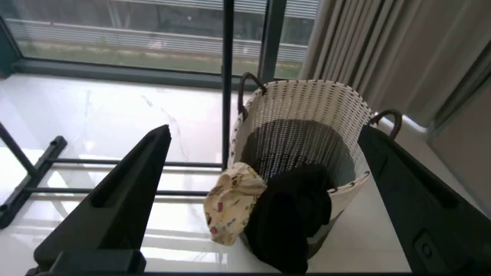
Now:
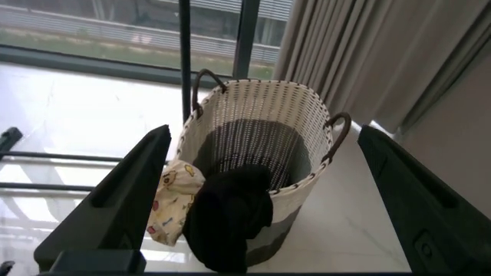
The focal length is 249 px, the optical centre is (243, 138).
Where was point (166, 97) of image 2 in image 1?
[195, 101]
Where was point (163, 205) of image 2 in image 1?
[227, 206]
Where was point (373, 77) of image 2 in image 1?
[403, 72]
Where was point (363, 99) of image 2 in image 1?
[393, 94]
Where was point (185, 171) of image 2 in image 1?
[249, 173]
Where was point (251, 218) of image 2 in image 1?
[313, 217]
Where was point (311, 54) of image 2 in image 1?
[340, 52]
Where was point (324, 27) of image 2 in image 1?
[353, 23]
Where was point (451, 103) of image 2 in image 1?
out of view
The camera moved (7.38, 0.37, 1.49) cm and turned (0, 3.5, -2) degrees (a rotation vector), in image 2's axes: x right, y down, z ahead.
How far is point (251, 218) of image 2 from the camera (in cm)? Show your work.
Match in image 1: (313, 217)
Lens distortion: small
Corrected for the turn = (313, 217) rotated by (0, -3.5, 2) degrees = (294, 218)
Shift in x = 294 - 251 = 43 px
Pixels from centre = 294 - 243 = 51 px
Depth = (focal length * move right - pixels from centre * move ahead) / shift = (249 * 7.38 - 51 * 1.49) / 43 = (1837.62 - 75.99) / 43 = 1761.63 / 43 = 41.0 cm
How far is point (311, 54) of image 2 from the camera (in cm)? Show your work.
Match in image 1: (340, 52)
Lens distortion: small
Corrected for the turn = (340, 52) rotated by (0, -3.5, 2) degrees = (326, 57)
Shift in x = 326 - 311 = 15 px
Pixels from centre = 326 - 243 = 83 px
Depth = (focal length * move right - pixels from centre * move ahead) / shift = (249 * 7.38 - 83 * 1.49) / 15 = (1837.62 - 123.67) / 15 = 1713.95 / 15 = 114.3 cm
